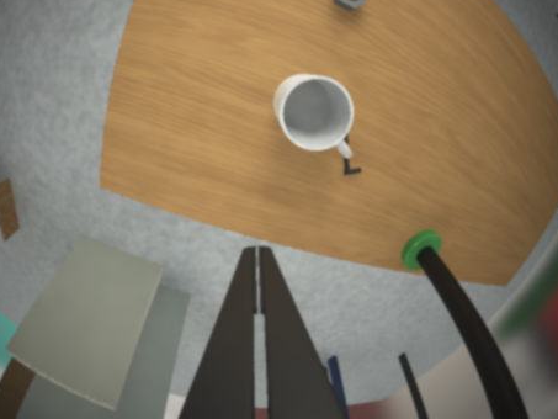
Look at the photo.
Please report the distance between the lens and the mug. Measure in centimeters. 29.9
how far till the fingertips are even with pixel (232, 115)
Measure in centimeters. 22.2
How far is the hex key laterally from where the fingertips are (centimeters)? right by 13.0
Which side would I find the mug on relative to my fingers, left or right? right
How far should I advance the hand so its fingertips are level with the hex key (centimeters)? 21.2
